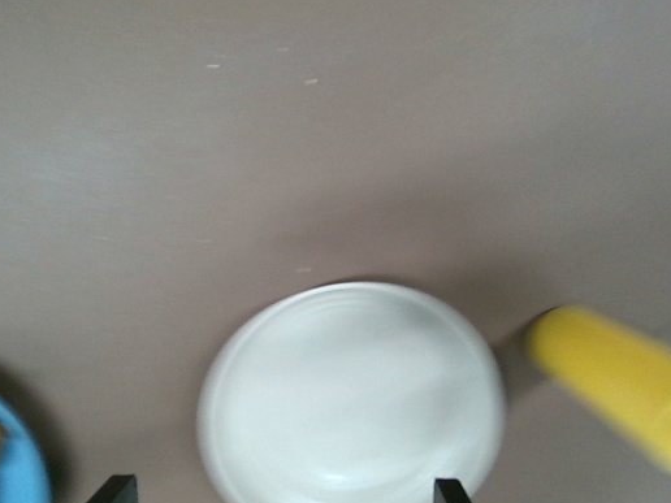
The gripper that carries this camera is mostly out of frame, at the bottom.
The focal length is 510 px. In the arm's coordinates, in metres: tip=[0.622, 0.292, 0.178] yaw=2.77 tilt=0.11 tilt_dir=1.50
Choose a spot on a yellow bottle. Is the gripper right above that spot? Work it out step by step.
Yellow bottle: pixel (669, 400)
Spot straight below the gripper: (296, 340)
Gap right in the picture ≈ 0.176 m
Gap up in the picture ≈ -0.002 m
Picture right, in the arm's axes = (cos(yaw), sin(yaw)) = (cos(2.77), sin(2.77)) = (-0.932, 0.363)
Picture up, in the arm's axes = (-sin(yaw), cos(yaw)) = (-0.363, -0.932)
Move = gap right * picture right + gap up * picture up = 0.176 * (-0.932, 0.363) + (-0.002) * (-0.363, -0.932) = (-0.163, 0.066) m
New position = tip + move = (0.622, 0.292) + (-0.163, 0.066) = (0.459, 0.358) m
Distance to move = sqrt((-0.163)^2 + 0.066^2) = 0.176 m
Lined up (within 0.02 m)? 0.176 >= 0.02, so no
